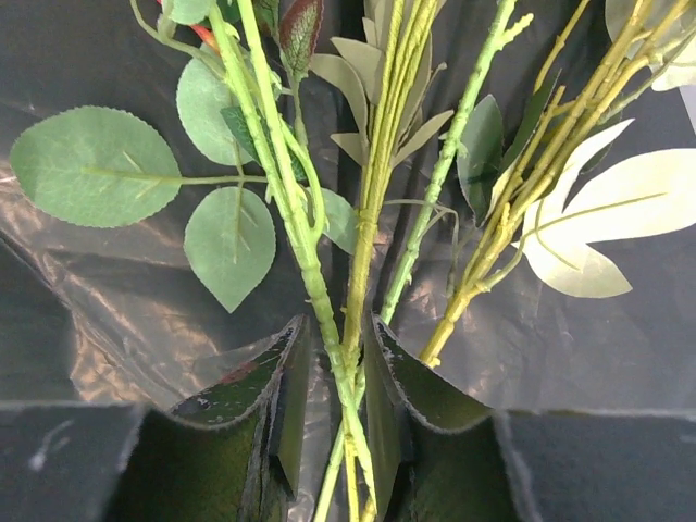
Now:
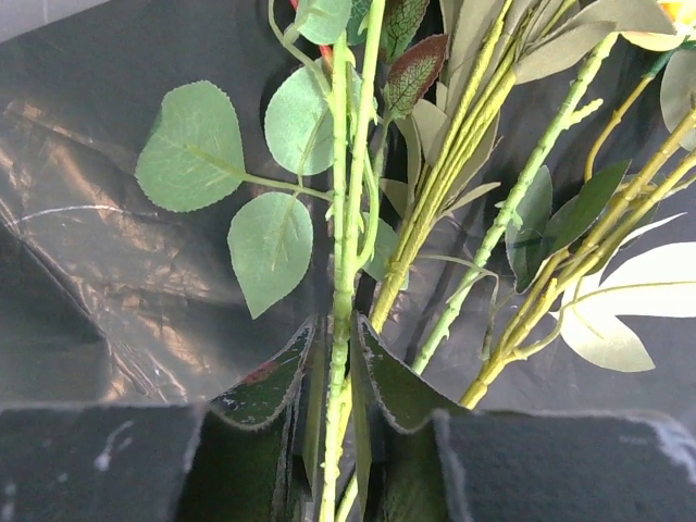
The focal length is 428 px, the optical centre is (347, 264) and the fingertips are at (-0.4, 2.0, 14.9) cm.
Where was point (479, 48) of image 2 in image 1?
out of view
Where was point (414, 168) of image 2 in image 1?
[361, 112]
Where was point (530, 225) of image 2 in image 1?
[481, 158]
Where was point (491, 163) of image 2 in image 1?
[436, 90]
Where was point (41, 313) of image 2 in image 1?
[1, 286]
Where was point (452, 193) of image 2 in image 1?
[403, 125]
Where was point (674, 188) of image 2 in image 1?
[624, 99]
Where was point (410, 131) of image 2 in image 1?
[348, 78]
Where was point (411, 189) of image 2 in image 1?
[363, 134]
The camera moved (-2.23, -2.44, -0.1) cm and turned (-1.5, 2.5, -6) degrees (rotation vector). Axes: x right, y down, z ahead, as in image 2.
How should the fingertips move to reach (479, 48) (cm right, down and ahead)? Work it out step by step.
In image 1: out of view, so can't triangulate
Estimated depth: about 13.0 cm
Right of the camera = (x - centre x) * depth / focal length = (479 - 347) * 13.0 / 428 = 4.0 cm
Down from the camera = (y - centre y) * depth / focal length = (48 - 264) * 13.0 / 428 = -6.6 cm
Offset = (right, down, depth) - fingertips = (4.0, -6.6, 13.0) - (-0.4, 2.0, 14.9) = (4.4, -8.6, -1.9) cm
Between the fingers? no
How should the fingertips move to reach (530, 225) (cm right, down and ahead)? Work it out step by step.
In image 1: (481, 158)
Lens distortion: small
Corrected for the turn = (481, 158) rotated by (1.5, -2.5, 6) degrees = (472, 161)
Shift in y = 161 - 225 = -64 px
Pixels from centre = 161 - 264 = -103 px
Depth = (focal length * move down - pixels from centre * move ahead) / shift = (428 * (-2.44) - (-103) * (-0.1)) / (-64) = (-1044.32 - 10.3) / (-64) = -1054.62 / (-64) = 16.5 cm
Right of the camera = (x - centre x) * depth / focal length = (530 - 347) * 16.5 / 428 = 7.1 cm
Down from the camera = (y - centre y) * depth / focal length = (225 - 264) * 16.5 / 428 = -1.5 cm
Offset = (right, down, depth) - fingertips = (7.1, -1.5, 16.5) - (-0.4, 2.0, 14.9) = (7.5, -3.5, 1.6) cm
Between the fingers? no
